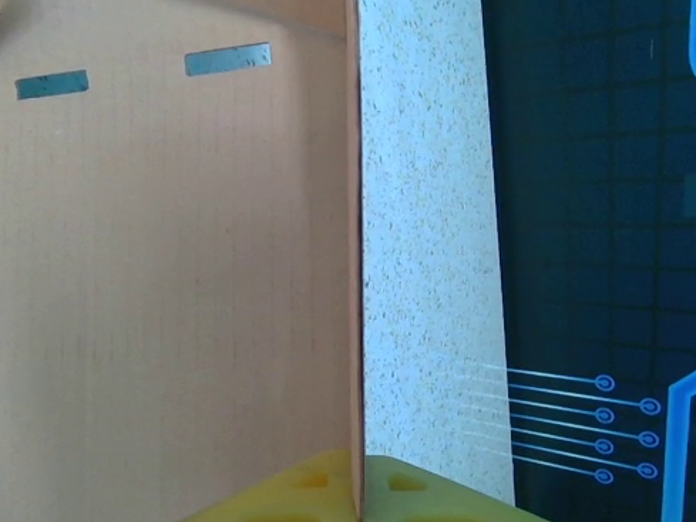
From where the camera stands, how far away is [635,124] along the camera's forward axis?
43.0 cm

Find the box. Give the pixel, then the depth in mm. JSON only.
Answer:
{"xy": [138, 297], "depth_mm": 119}

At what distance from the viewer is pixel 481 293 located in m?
0.470

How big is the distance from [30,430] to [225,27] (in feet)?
0.316

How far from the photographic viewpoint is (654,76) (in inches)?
16.23

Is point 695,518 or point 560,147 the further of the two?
point 695,518

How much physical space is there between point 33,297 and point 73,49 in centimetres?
5.4

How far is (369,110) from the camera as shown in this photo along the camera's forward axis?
30.6 centimetres

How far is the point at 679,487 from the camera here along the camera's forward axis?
1.691 ft

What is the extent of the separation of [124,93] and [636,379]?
20.18 inches

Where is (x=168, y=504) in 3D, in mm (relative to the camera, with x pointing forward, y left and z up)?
(120, 39, -53)

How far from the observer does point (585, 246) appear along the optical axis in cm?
48.4

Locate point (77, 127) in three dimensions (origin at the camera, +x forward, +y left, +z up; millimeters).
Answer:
(120, 58, 29)

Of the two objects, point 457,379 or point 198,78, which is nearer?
point 198,78

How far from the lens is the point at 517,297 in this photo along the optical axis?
53.5 centimetres

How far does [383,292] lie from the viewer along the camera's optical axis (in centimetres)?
33.0

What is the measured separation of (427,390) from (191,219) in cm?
30.0

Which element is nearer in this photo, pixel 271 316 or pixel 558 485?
pixel 271 316
